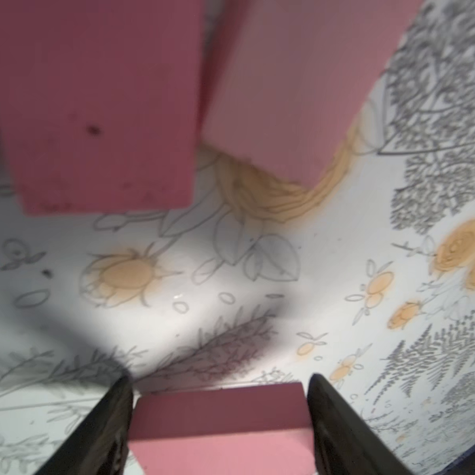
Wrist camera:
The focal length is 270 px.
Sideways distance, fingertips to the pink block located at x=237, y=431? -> right: 0.007 metres
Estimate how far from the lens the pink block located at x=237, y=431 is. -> 0.086 metres
